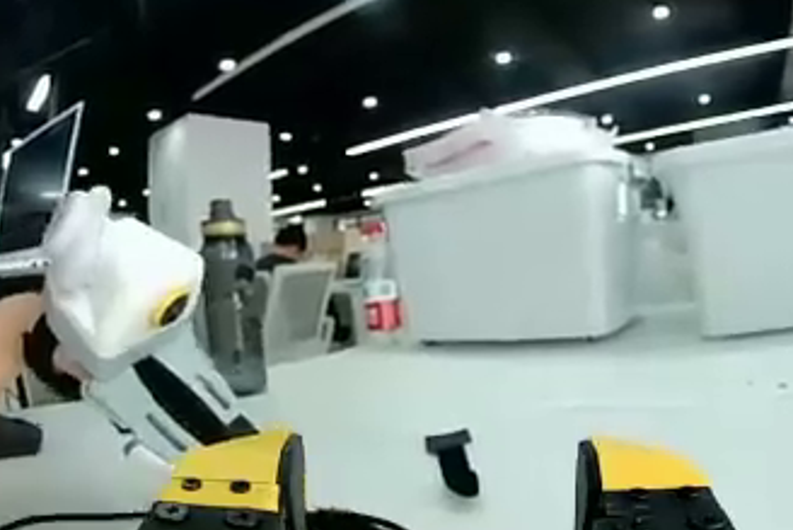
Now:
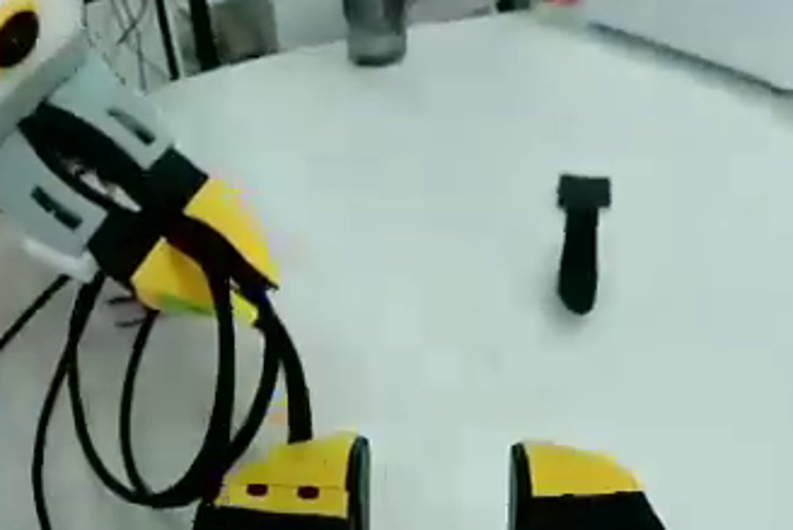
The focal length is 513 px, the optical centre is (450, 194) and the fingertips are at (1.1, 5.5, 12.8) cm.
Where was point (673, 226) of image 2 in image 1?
[527, 442]
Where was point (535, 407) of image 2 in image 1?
out of view
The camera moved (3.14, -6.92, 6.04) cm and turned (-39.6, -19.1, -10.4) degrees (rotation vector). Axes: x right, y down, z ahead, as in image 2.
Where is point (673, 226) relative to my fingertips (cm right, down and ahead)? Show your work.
Same point in image 1: (527, 442)
Lens distortion: too large to triangulate
Depth by eye ≈ 28.5 cm
Right of the camera ≈ 13.3 cm
Down from the camera ≈ 1.9 cm
Offset = (right, down, depth) - fingertips = (13.3, 1.9, 28.5) - (1.1, 5.5, 12.8) = (12.2, -3.6, 15.7) cm
If I closed now, would that point be between the fingertips? no
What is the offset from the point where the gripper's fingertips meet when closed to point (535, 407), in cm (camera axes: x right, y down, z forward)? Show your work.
Same point in image 1: out of view, so can't triangulate
Depth by eye ≈ 18.3 cm
Right of the camera ≈ 3.3 cm
Down from the camera ≈ 8.2 cm
Offset = (right, down, depth) - fingertips = (3.3, 8.2, 18.3) - (1.1, 5.5, 12.8) = (2.2, 2.7, 5.5) cm
If I closed now, would that point be between the fingertips? no
